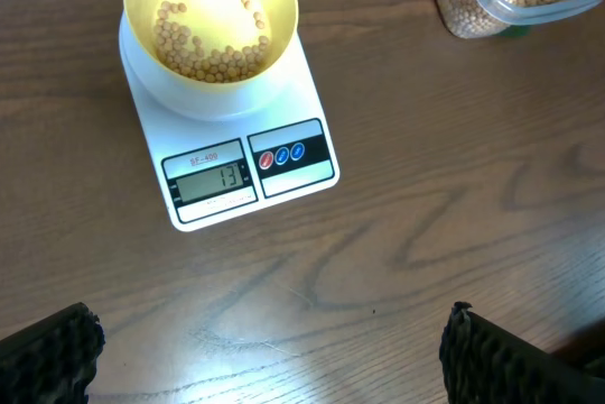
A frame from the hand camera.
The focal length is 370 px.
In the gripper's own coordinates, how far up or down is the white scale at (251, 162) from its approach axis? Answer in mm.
down 34
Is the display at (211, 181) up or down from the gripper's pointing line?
down
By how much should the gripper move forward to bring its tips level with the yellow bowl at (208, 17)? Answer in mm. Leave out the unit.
254
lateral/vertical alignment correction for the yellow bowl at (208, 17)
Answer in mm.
left 53 / up 77
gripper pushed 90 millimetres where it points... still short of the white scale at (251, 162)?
Yes
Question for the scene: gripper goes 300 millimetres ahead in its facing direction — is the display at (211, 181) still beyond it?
No
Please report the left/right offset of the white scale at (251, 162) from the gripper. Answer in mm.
left 20
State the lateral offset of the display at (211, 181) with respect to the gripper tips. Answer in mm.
left 52
